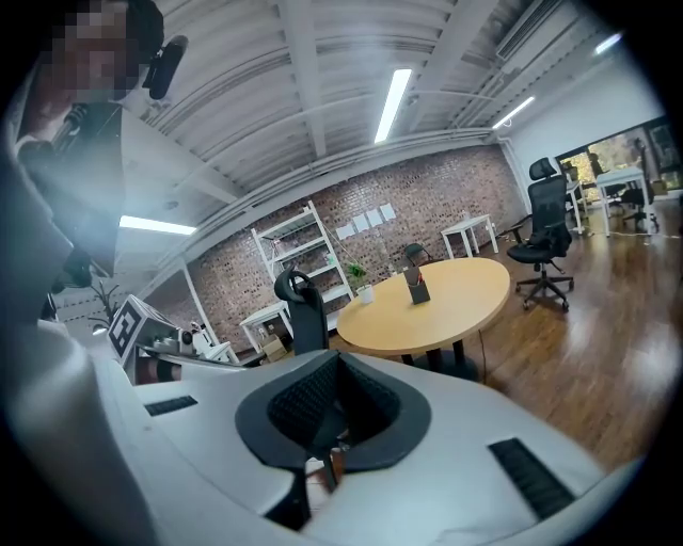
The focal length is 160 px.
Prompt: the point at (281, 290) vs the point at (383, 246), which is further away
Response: The point at (383, 246), by depth.

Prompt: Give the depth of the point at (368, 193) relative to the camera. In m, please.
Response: The depth is 2.7 m.

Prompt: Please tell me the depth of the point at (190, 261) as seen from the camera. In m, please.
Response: 2.8 m, roughly.

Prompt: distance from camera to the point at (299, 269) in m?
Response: It's about 2.8 m away.

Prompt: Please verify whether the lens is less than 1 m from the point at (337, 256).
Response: Nope

